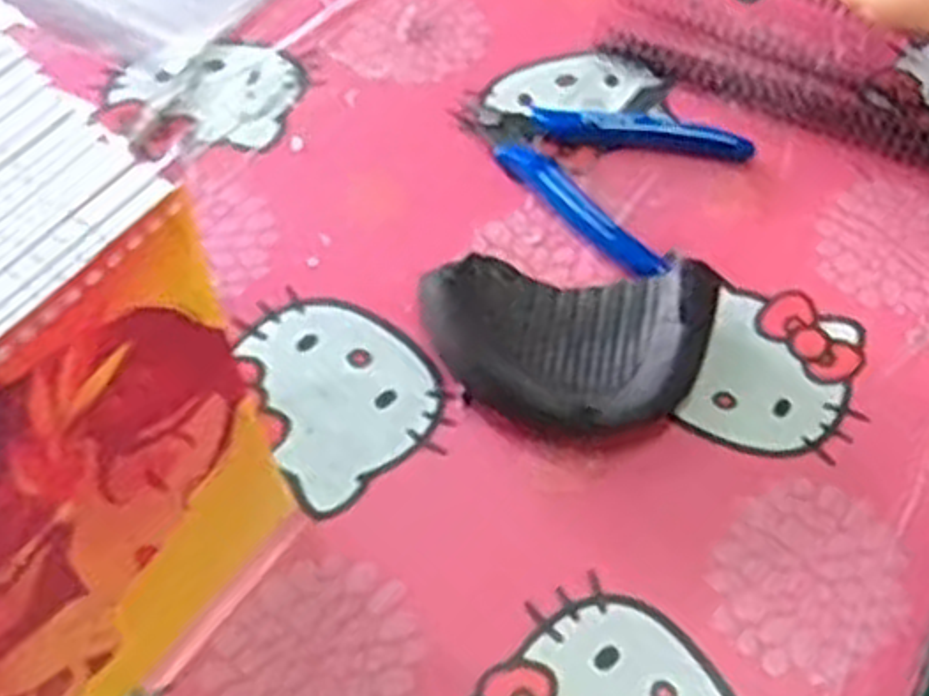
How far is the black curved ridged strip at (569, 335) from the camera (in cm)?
43.6
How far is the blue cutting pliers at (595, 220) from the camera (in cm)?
51.0
